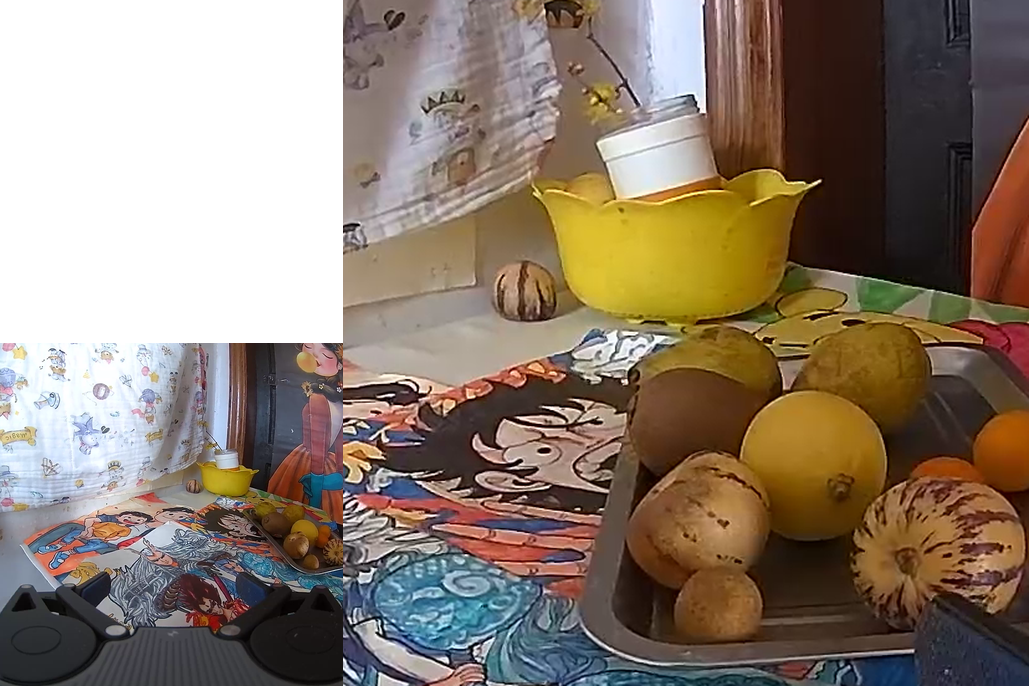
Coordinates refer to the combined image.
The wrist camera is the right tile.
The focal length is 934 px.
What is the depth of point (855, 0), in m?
0.867
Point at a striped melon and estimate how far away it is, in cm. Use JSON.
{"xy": [937, 550], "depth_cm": 25.2}
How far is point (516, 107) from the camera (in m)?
0.704
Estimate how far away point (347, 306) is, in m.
0.652
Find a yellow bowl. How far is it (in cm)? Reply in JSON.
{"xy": [668, 253], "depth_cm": 64.0}
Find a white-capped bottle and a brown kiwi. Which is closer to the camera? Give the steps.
White-capped bottle: at (657, 153), depth ≈ 65.6 cm
Brown kiwi: at (695, 420), depth ≈ 37.9 cm
Comparison: 37.9 < 65.6
Closer: brown kiwi
